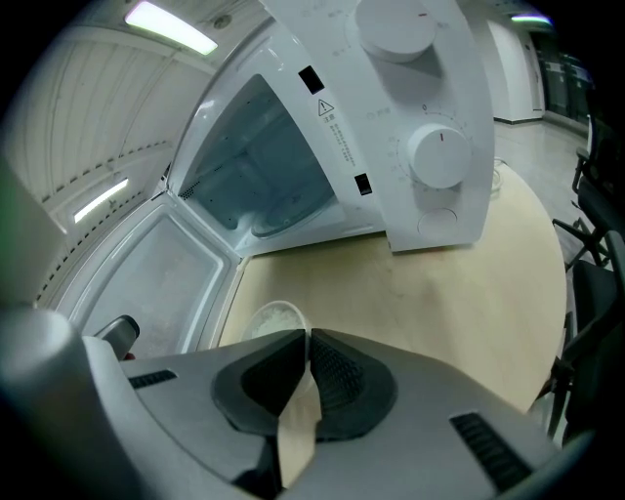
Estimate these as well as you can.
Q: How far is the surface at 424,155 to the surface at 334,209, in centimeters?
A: ~15 centimeters
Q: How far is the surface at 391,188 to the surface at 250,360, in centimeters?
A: ~14 centimeters
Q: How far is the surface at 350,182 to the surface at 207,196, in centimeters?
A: ~33 centimeters
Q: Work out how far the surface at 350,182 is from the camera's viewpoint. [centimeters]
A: ~14 centimeters
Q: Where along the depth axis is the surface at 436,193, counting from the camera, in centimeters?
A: ~8 centimeters
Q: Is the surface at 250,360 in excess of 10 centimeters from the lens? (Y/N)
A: N
